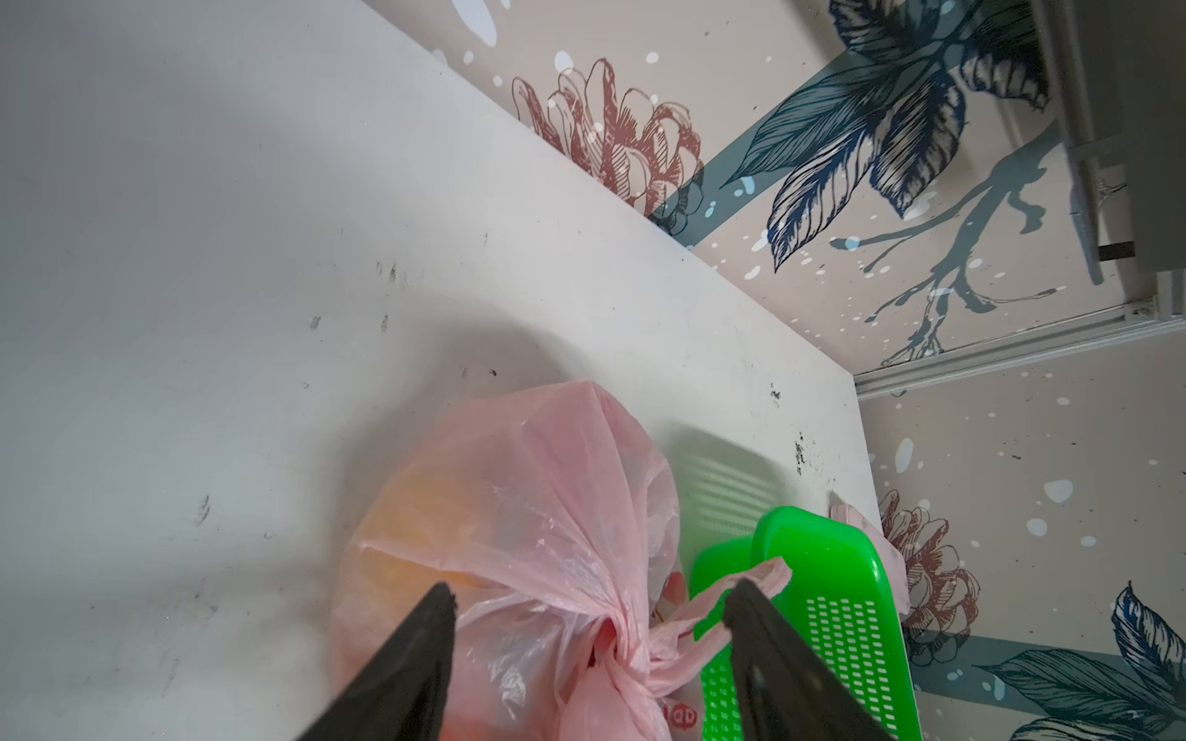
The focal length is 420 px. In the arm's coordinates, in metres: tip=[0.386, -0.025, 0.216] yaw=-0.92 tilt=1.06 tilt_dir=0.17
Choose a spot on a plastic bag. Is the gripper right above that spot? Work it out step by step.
Plastic bag: pixel (529, 507)
Where the gripper would land: (398, 582)
Error right in the picture ≈ 0.042 m
Error up in the picture ≈ 0.028 m
Picture right, in the arm's axes = (cos(yaw), sin(yaw)) = (cos(-0.92), sin(-0.92)) = (0.606, -0.796)
Picture up, in the arm's axes = (-sin(yaw), cos(yaw)) = (0.796, 0.606)
Move = error right · picture right + error up · picture up = 0.042 · (0.606, -0.796) + 0.028 · (0.796, 0.606) = (0.048, -0.016) m
Target = tip + move = (0.386, -0.025) + (0.048, -0.016) = (0.434, -0.041) m
Distance to move = √(0.048² + (-0.016)²) = 0.051 m
Lined up (within 0.02 m)? 0.051 ≥ 0.02, so no
